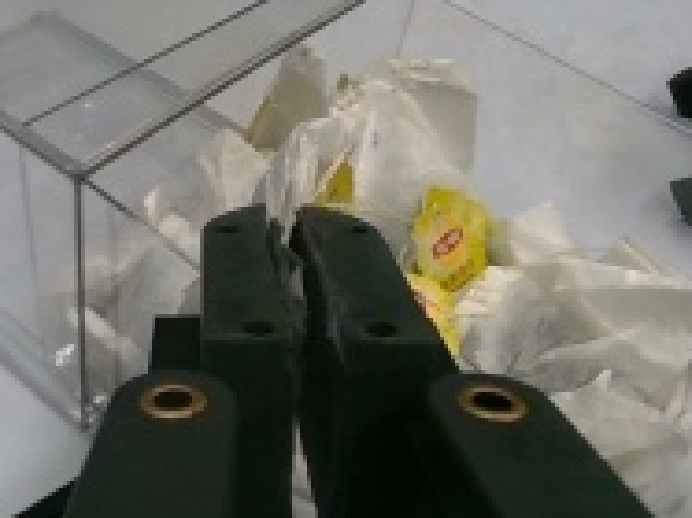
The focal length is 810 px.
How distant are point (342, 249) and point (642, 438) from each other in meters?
0.13

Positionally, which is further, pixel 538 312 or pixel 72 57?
pixel 72 57

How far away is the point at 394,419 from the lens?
0.08 meters

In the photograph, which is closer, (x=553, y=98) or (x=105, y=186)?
(x=105, y=186)

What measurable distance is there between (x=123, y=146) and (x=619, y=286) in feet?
0.46

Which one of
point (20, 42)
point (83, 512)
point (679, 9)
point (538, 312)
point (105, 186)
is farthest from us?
point (679, 9)

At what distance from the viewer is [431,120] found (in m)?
0.27

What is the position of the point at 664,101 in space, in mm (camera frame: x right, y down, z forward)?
(164, -83, 452)

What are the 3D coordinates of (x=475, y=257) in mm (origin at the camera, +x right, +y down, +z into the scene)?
(41, -1, 275)

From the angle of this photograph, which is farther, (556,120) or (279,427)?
(556,120)

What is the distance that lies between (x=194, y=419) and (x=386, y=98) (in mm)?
211

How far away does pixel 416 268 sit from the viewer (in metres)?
0.26

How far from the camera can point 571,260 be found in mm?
246

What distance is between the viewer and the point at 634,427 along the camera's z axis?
207 millimetres

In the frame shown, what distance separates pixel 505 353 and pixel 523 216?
5.1 cm

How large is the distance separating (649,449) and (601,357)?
3.2cm

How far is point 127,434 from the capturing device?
65mm

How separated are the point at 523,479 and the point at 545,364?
0.17 metres

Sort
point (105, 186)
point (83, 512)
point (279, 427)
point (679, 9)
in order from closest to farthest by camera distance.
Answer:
point (83, 512), point (279, 427), point (105, 186), point (679, 9)

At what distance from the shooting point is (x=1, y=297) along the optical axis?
0.755ft

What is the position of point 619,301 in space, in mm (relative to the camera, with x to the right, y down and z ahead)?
(72, 11, 233)

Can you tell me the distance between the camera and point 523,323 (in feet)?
0.82

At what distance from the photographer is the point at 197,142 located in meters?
0.22
